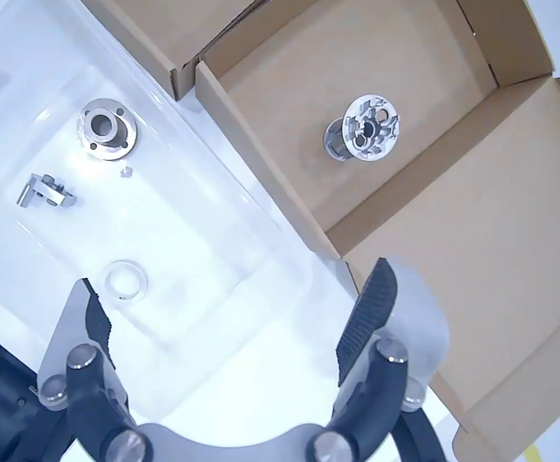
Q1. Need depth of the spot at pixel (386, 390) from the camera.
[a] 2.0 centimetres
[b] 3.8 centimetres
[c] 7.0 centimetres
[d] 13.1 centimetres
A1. c

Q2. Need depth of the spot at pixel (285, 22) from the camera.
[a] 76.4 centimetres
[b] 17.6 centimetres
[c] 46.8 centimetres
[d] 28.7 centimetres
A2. d

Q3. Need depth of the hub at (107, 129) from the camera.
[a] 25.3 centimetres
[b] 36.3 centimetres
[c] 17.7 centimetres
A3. a

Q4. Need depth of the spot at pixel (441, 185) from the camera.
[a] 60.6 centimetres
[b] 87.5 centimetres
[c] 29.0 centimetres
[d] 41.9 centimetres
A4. c

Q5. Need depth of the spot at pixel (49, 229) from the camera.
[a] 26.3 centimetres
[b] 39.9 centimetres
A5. a

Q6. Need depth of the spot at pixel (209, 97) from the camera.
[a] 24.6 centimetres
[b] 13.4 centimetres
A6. a

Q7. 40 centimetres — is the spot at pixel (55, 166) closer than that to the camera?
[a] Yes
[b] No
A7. a

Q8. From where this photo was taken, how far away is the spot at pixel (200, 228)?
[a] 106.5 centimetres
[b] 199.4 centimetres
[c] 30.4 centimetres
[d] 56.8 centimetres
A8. c

